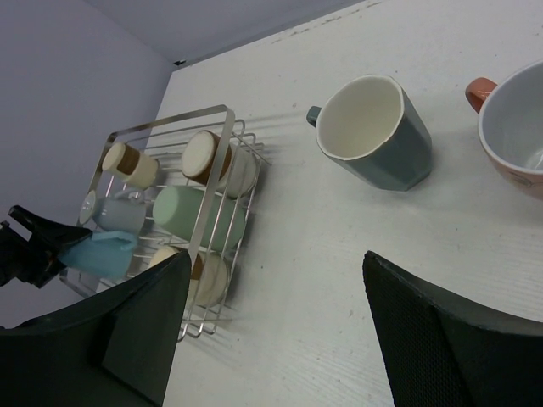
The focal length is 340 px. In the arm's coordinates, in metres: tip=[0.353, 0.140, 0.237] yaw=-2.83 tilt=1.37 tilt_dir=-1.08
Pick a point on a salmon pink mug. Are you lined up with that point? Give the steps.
Salmon pink mug: at (517, 136)
Where the gripper would land, going straight down: (433, 304)
Offset right in the image ~ 0.100 m
Offset up in the image ~ 0.116 m
Image right, in the arm's axes = (cos(yaw), sin(yaw)) = (cos(-2.83), sin(-2.83)) = (-0.952, -0.307)
Image up, in the arm's axes = (-sin(yaw), cos(yaw)) = (0.307, -0.952)
Move = offset right * image right + offset up * image up = 0.100 * (-0.952, -0.307) + 0.116 * (0.307, -0.952) = (-0.060, -0.141) m
New position = tip + move = (0.353, 0.140) + (-0.060, -0.141) = (0.293, -0.001) m
Length of the move = sqrt((-0.060)**2 + (-0.141)**2) = 0.153 m
Lined up (within 0.02 m)? 0.153 >= 0.02, so no
